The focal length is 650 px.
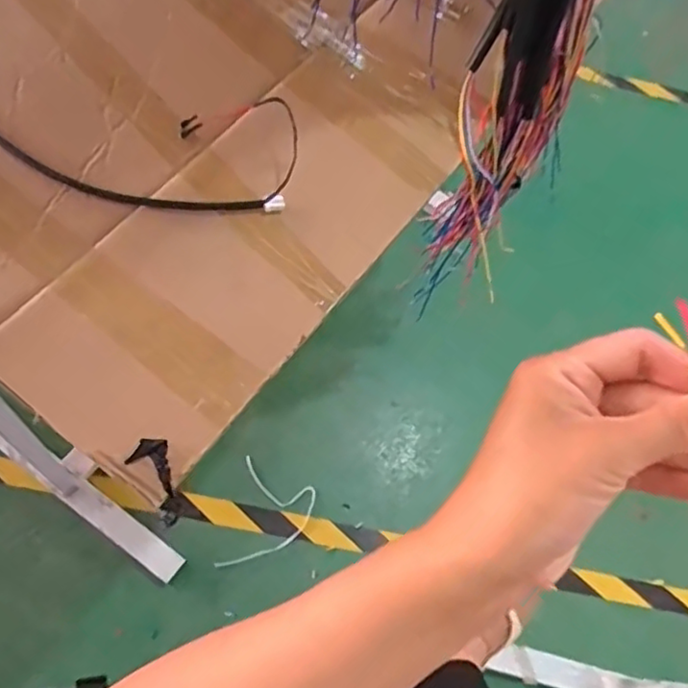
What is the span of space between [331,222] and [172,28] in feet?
0.878

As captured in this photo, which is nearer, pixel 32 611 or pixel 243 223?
pixel 243 223

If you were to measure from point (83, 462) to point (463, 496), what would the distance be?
89.7cm

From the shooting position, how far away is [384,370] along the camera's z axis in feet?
3.814

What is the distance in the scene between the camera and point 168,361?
0.549 meters

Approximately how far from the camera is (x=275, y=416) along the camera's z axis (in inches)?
44.48

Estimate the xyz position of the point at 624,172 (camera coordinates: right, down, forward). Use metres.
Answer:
(0.526, -0.323, 1.270)

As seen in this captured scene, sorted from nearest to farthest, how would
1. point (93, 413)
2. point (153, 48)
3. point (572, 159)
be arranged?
point (93, 413) < point (153, 48) < point (572, 159)

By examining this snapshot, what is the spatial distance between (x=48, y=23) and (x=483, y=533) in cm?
64.6

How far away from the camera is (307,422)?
3.762ft

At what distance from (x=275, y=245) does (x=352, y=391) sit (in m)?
0.591

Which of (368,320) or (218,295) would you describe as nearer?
(218,295)

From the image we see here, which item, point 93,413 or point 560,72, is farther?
point 560,72

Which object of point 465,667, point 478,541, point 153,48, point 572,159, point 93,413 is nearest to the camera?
point 478,541

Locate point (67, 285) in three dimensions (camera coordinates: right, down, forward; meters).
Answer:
(-0.241, -0.051, 0.554)

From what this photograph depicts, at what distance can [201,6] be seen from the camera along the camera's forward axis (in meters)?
0.666

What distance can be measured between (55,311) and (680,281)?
121.8 centimetres

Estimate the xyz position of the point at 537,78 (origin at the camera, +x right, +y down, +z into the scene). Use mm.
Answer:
(193, -266, 673)

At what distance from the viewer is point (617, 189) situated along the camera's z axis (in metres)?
1.281

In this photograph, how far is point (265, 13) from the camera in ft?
2.268

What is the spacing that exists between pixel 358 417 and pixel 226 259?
0.621 m

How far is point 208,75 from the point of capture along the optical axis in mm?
655

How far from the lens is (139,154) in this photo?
61.6 cm
